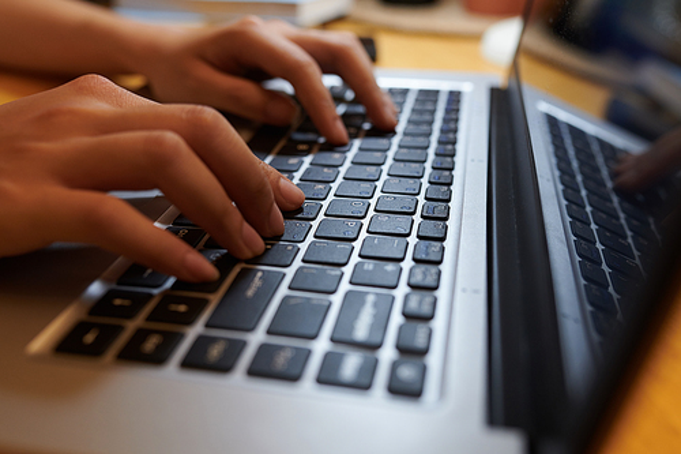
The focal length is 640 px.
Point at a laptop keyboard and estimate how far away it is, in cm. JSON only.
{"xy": [315, 269], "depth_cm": 21.1}
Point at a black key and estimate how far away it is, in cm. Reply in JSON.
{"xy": [245, 300], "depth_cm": 19.8}
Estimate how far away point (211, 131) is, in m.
0.212
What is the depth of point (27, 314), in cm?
19.7
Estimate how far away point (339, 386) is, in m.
0.170
